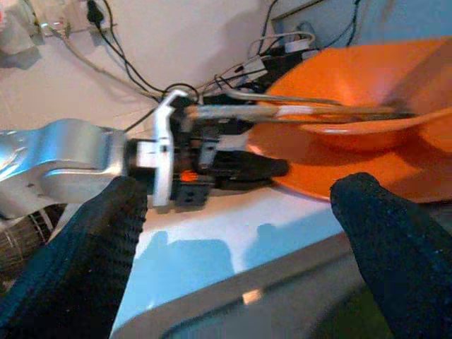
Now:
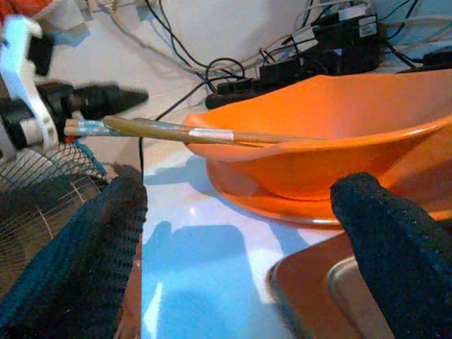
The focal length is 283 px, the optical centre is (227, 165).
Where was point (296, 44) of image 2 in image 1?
[248, 74]
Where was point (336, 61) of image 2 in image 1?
hidden
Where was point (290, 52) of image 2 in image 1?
[244, 80]
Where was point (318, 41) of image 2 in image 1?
[267, 71]
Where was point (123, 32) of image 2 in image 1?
[76, 56]
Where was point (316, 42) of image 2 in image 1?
[265, 71]
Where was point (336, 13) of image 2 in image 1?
[283, 46]
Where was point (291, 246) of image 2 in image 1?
[161, 298]
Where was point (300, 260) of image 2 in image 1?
[157, 315]
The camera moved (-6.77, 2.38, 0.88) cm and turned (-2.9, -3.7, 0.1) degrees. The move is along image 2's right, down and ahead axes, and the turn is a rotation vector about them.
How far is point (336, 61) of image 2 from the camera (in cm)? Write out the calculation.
Same point in image 1: hidden, so can't triangulate
Estimated depth: about 56.8 cm
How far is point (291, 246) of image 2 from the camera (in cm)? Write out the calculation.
Same point in image 1: (161, 298)
Lens distortion: small
With the camera's turn undone = (161, 298) rotated by (2.9, 3.7, -0.1) degrees = (181, 279)
Shift in x = 181 - 291 = -110 px
Pixels from centre = 181 - 227 = -46 px
Depth = (focal length * move right - pixels from centre * move ahead) / shift = (283 * (-6.77) - (-46) * 0.88) / (-110) = (-1915.91 - (-40.48)) / (-110) = -1875.43 / (-110) = 17.0 cm
